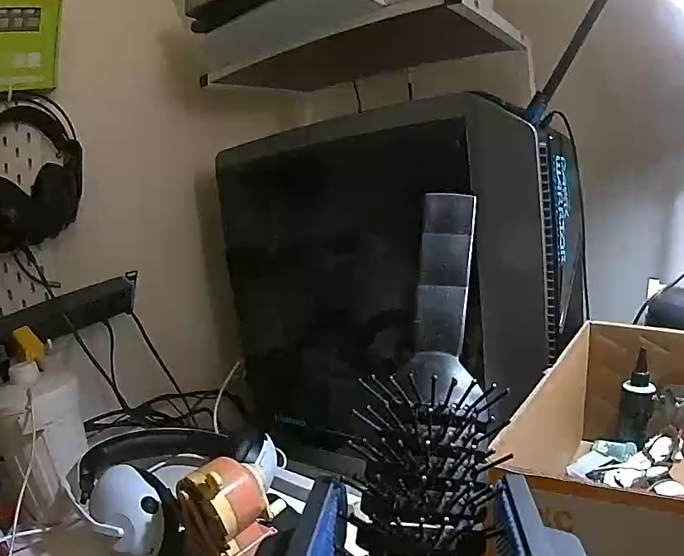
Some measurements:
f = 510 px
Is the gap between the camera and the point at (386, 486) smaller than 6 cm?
no
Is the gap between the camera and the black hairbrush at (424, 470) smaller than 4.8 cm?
no
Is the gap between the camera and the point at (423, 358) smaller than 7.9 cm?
no
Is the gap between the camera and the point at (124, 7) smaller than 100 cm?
yes
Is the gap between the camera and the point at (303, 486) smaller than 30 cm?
no
